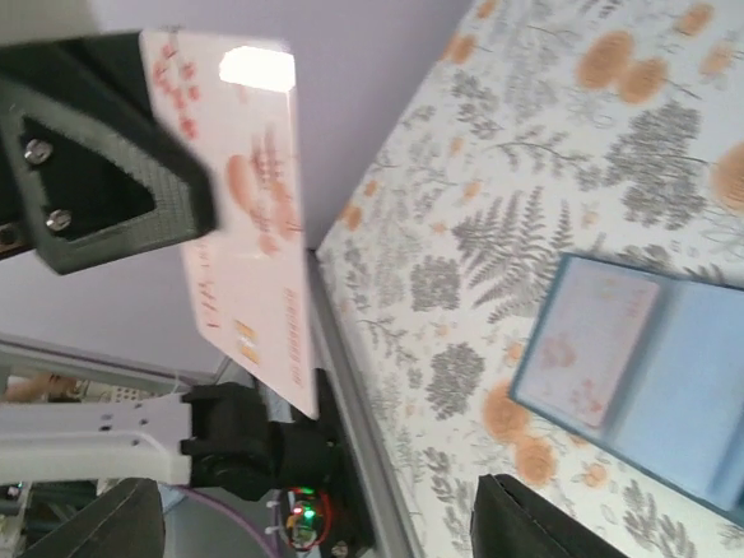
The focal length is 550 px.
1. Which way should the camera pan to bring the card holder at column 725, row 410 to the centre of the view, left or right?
right
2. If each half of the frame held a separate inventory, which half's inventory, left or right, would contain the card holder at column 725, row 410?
right
